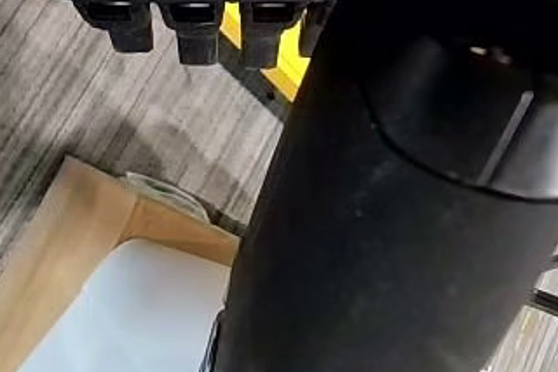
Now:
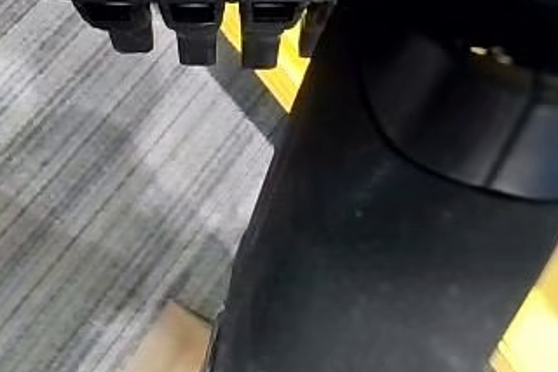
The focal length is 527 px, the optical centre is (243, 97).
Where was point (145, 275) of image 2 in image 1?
[37, 134]
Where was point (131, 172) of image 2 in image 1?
[1, 31]
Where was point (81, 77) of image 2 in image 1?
out of view
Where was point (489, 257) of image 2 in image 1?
on the gripper
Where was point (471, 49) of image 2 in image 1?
on the gripper
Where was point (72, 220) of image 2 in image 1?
out of view
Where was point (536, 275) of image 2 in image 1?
on the gripper
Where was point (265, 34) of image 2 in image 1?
on the gripper
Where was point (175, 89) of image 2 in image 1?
out of view
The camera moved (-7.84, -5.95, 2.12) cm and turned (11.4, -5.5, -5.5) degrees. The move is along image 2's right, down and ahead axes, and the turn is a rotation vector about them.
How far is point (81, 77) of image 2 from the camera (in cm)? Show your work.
In image 1: out of view, so can't triangulate
Estimated depth ≈ 57.1 cm
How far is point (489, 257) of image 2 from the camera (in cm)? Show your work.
In image 1: it moves with the camera, so can't triangulate
Estimated depth ≈ 7.0 cm
